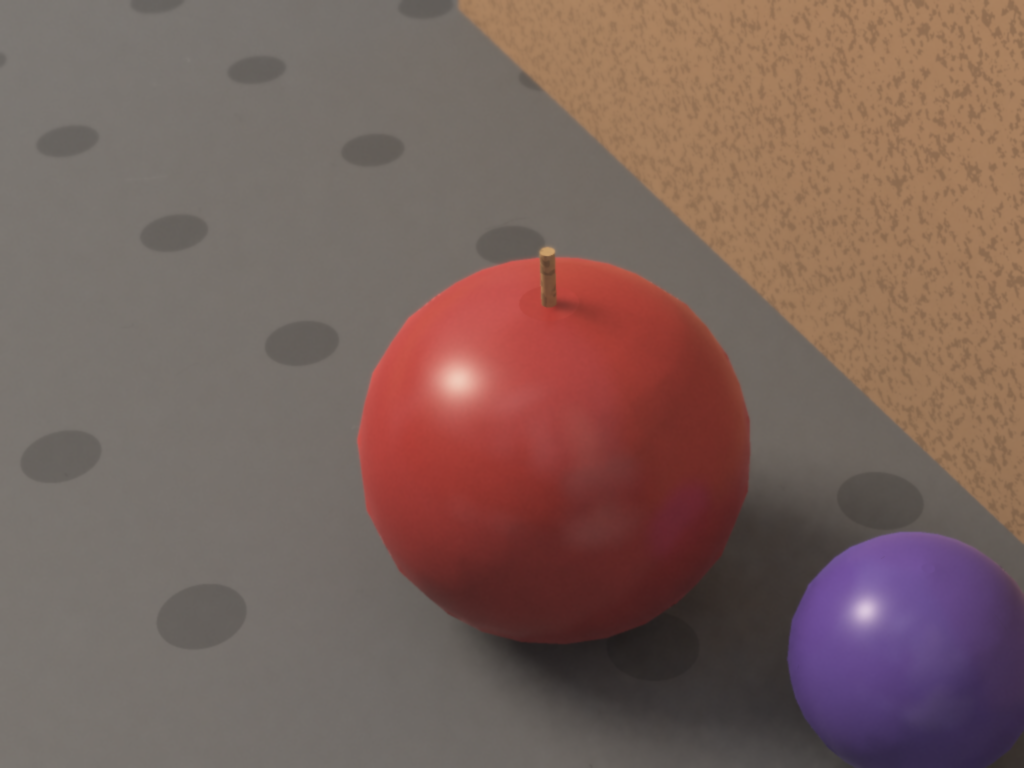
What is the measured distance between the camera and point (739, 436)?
0.916 ft

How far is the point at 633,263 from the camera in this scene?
1.287 ft

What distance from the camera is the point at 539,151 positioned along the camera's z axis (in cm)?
43.3

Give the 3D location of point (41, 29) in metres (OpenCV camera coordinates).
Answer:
(-0.140, -0.106, 0.500)

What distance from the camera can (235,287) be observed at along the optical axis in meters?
0.391

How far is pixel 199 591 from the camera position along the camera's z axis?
314 millimetres

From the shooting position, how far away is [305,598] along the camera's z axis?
312mm

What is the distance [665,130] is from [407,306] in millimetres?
76

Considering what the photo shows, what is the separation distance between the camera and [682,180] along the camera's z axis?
0.398 m

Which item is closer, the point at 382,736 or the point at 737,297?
the point at 382,736

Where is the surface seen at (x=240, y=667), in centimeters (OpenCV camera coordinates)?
(-4.8, 5.1, 29.9)

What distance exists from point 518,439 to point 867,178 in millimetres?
105

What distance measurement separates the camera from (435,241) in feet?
1.322

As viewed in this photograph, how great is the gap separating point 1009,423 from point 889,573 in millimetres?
65

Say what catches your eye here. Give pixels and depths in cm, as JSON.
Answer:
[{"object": "ball", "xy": [911, 654], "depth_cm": 24.9}]

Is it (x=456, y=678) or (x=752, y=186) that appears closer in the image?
(x=456, y=678)

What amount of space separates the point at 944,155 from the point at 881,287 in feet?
0.129

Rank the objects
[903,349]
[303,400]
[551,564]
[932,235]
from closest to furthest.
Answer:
[551,564] < [932,235] < [903,349] < [303,400]
